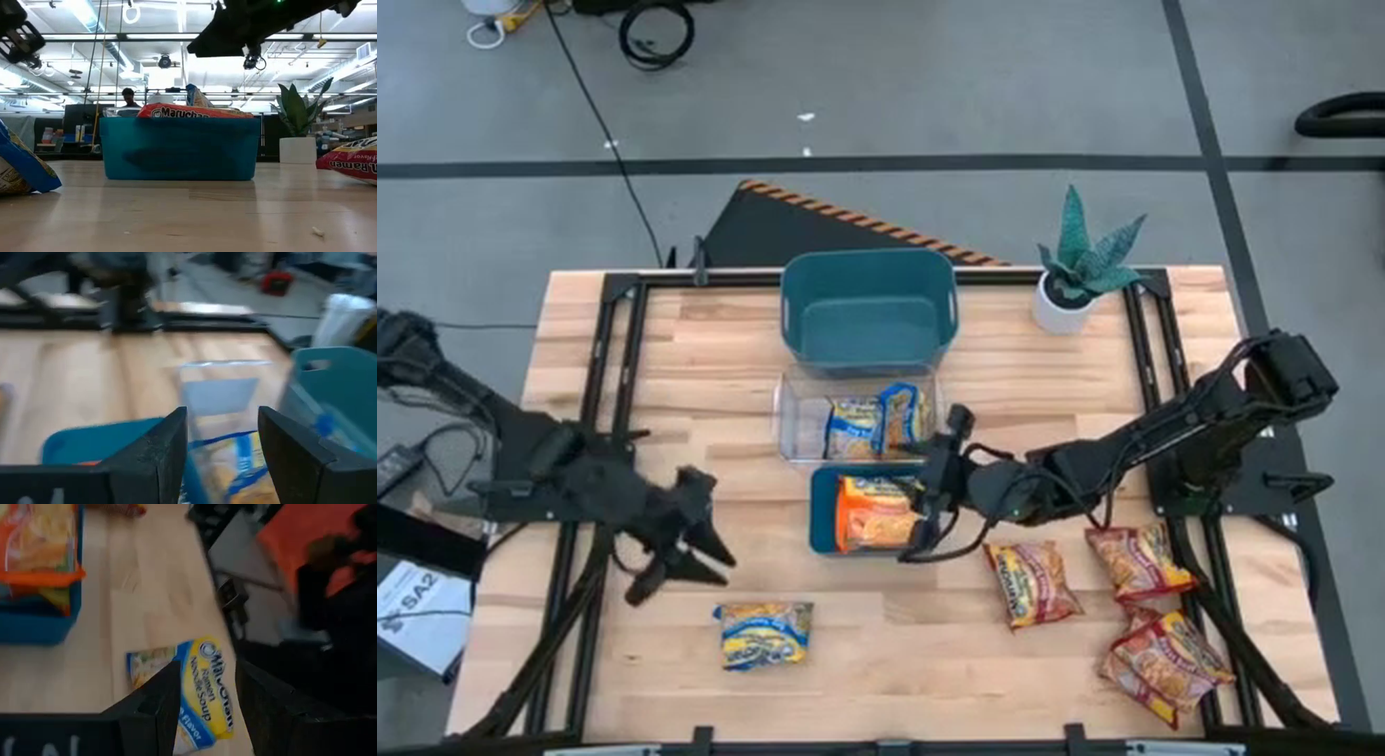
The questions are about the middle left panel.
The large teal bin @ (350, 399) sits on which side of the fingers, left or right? right
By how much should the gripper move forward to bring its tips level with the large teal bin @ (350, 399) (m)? 0.276
